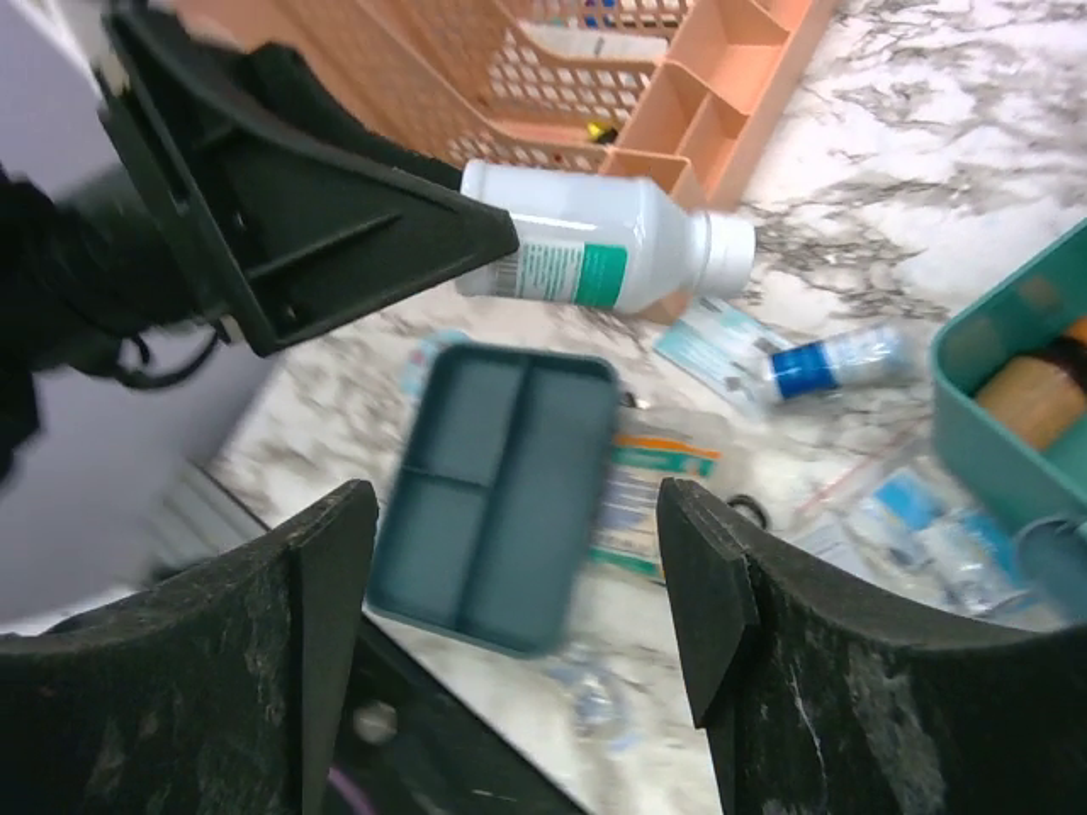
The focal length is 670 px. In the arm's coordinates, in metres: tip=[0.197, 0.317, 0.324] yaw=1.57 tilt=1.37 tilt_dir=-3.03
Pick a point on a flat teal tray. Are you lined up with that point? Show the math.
Flat teal tray: at (495, 493)
Going straight down, the gripper lands at: (779, 644)
Gap right in the picture ~ -0.179 m
Gap up in the picture ~ 0.116 m
Picture right, in the arm's axes = (cos(yaw), sin(yaw)) = (cos(1.57), sin(1.57)) = (0.001, 1.000)
Picture up, in the arm's axes = (-sin(yaw), cos(yaw)) = (-1.000, 0.001)
Move = gap right * picture right + gap up * picture up = -0.179 * (0.001, 1.000) + 0.116 * (-1.000, 0.001) = (-0.116, -0.179) m
Goal = tip + move = (0.197, 0.317) + (-0.116, -0.179) = (0.081, 0.138) m
Distance to move = sqrt((-0.116)**2 + (-0.179)**2) = 0.213 m
Lined up (within 0.02 m)? 0.213 >= 0.02, so no
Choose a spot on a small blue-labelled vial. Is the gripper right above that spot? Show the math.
Small blue-labelled vial: at (833, 360)
Going straight down, the gripper lands at: (779, 644)
Gap right in the picture ~ 0.065 m
Gap up in the picture ~ 0.157 m
Picture right, in the arm's axes = (cos(yaw), sin(yaw)) = (cos(1.57), sin(1.57)) = (0.001, 1.000)
Picture up, in the arm's axes = (-sin(yaw), cos(yaw)) = (-1.000, 0.001)
Move = gap right * picture right + gap up * picture up = 0.065 * (0.001, 1.000) + 0.157 * (-1.000, 0.001) = (-0.157, 0.065) m
Goal = tip + move = (0.197, 0.317) + (-0.157, 0.065) = (0.040, 0.382) m
Distance to move = sqrt((-0.157)**2 + 0.065**2) = 0.170 m
Lined up (within 0.02 m)? 0.170 >= 0.02, so no
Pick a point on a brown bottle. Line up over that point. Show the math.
Brown bottle: at (1040, 387)
Going straight down, the gripper lands at: (779, 644)
Gap right in the picture ~ 0.159 m
Gap up in the picture ~ 0.109 m
Picture right, in the arm's axes = (cos(yaw), sin(yaw)) = (cos(1.57), sin(1.57)) = (0.001, 1.000)
Picture up, in the arm's axes = (-sin(yaw), cos(yaw)) = (-1.000, 0.001)
Move = gap right * picture right + gap up * picture up = 0.159 * (0.001, 1.000) + 0.109 * (-1.000, 0.001) = (-0.109, 0.159) m
Goal = tip + move = (0.197, 0.317) + (-0.109, 0.159) = (0.088, 0.476) m
Distance to move = sqrt((-0.109)**2 + 0.159**2) = 0.193 m
Lined up to begin with (within 0.02 m)? 0.193 >= 0.02, so no
